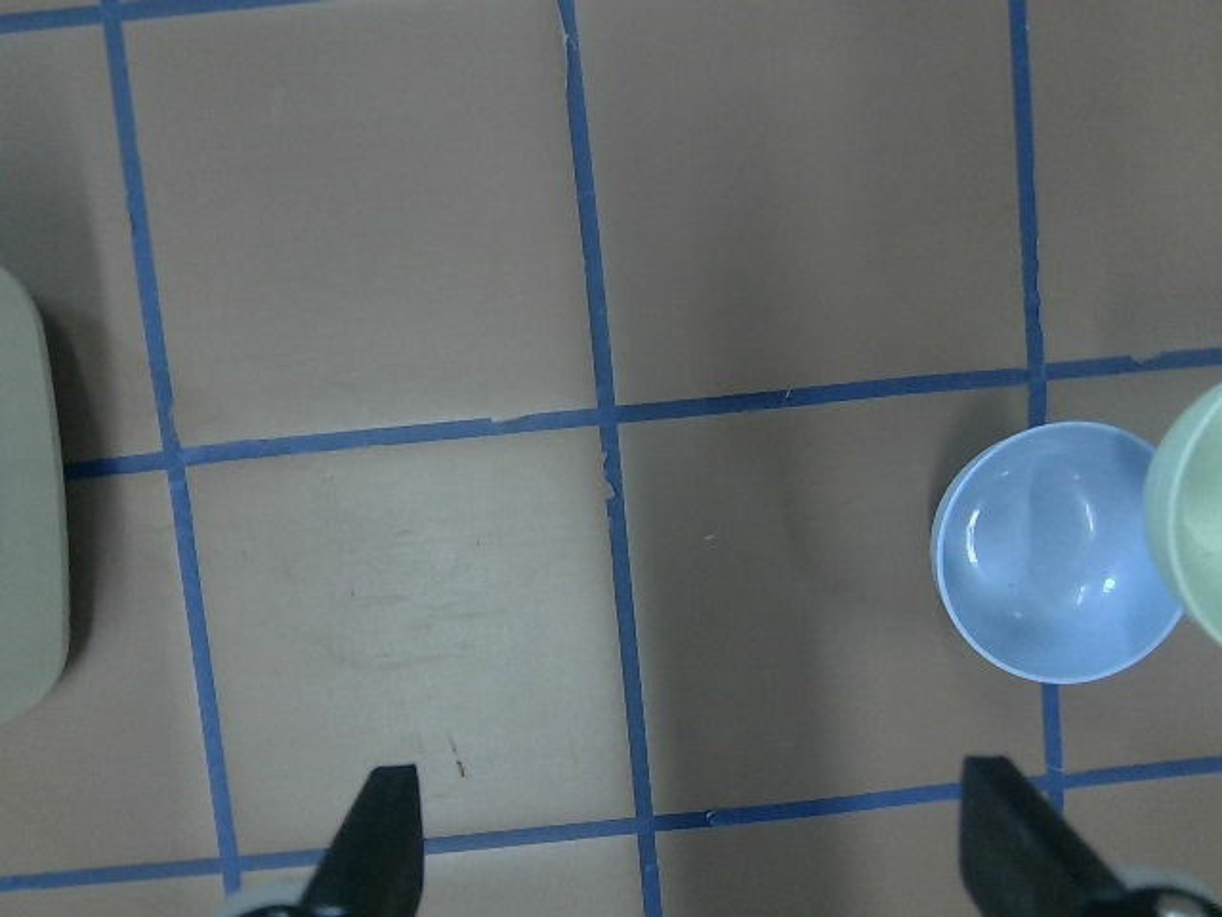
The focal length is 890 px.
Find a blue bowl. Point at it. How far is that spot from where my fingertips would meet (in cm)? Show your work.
Where the fingertips would meet: at (684, 779), depth ~ 16.0 cm
Blue bowl: at (1051, 583), depth ~ 50.0 cm
Forward = object depth - fingertip depth = 50.0 - 16.0 = 34.0 cm
Right of the fingertips ~ 23.3 cm
Down from the fingertips ~ 1.1 cm
Distance = sqrt(forward**2 + right**2 + down**2) = sqrt(34.0**2 + 23.3**2 + 1.1**2) = 41.2 cm
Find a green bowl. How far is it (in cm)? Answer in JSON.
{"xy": [1186, 472], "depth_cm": 41.0}
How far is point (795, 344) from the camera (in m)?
0.492
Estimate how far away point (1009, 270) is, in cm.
49.1
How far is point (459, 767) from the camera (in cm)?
51.0
